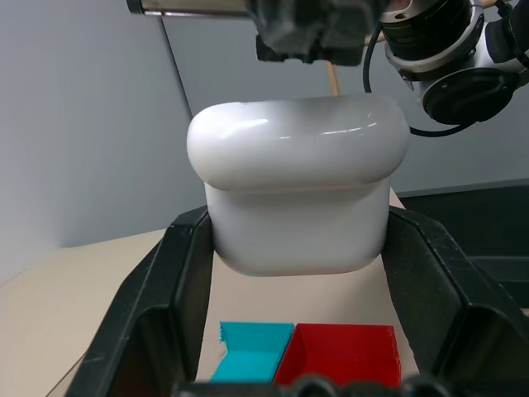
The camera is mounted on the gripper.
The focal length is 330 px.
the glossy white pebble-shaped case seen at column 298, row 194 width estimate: 5 cm
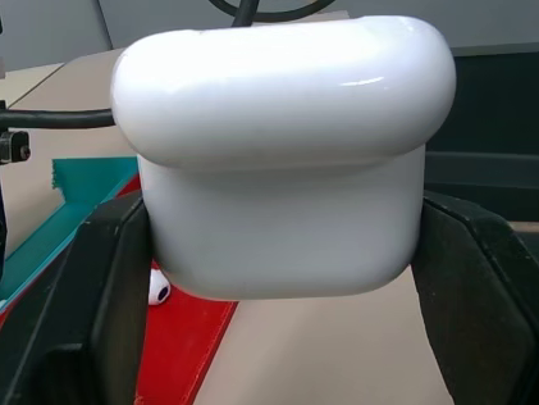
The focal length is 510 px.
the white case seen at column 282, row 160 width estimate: 5 cm
